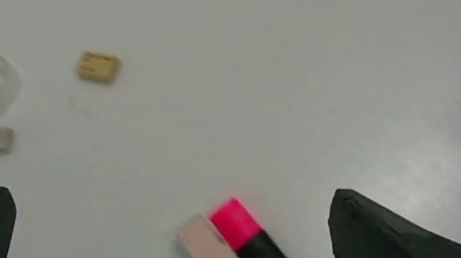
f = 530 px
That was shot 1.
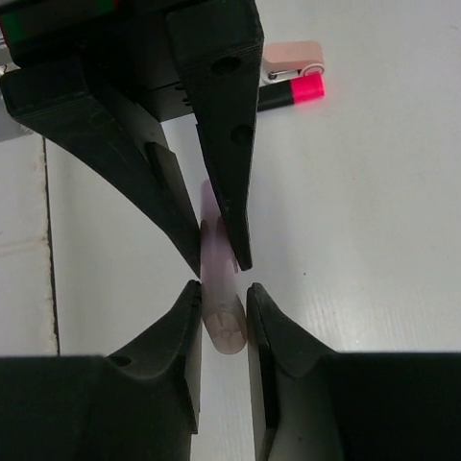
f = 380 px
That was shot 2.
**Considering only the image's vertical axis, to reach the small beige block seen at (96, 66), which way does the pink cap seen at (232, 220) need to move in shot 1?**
up

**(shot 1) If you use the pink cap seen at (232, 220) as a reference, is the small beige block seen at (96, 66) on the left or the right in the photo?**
left

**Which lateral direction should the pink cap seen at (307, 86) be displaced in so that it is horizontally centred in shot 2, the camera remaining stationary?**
left

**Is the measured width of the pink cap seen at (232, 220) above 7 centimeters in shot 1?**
No

